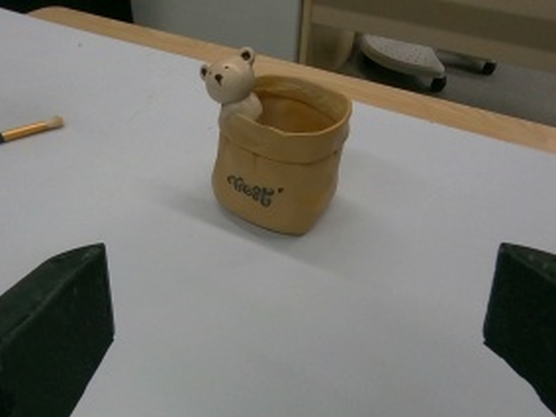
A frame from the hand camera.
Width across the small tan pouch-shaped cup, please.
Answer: around 71 mm
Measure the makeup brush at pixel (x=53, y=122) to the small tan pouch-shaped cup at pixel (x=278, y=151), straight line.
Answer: around 232 mm
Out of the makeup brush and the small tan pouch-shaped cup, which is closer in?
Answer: the small tan pouch-shaped cup
